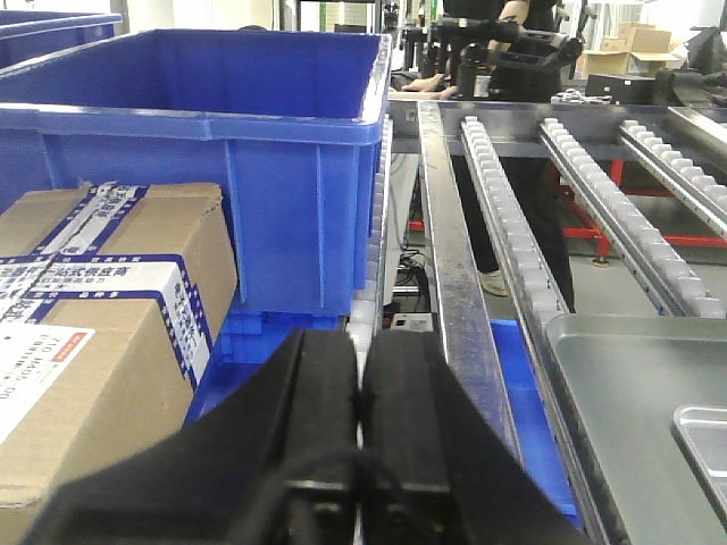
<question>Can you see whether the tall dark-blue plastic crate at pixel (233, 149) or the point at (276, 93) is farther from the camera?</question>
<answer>Between the point at (276, 93) and the tall dark-blue plastic crate at pixel (233, 149), the one that lies farther from the camera is the point at (276, 93).</answer>
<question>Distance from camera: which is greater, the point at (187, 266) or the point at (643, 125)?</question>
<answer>Checking the point at (187, 266) against the point at (643, 125), the farther from the camera turns out to be the point at (643, 125).</answer>
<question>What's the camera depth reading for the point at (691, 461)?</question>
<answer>Relative to the camera, the point at (691, 461) sits at a depth of 339 mm.</answer>
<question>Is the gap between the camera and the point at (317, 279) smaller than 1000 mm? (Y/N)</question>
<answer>Y.</answer>
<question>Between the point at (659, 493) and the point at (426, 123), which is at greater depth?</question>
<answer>For the point at (659, 493) versus the point at (426, 123), the deeper object is the point at (426, 123).</answer>
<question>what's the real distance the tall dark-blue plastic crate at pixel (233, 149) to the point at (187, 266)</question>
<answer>Measured in 3D, the distance from the tall dark-blue plastic crate at pixel (233, 149) to the point at (187, 266) is 93 mm.</answer>
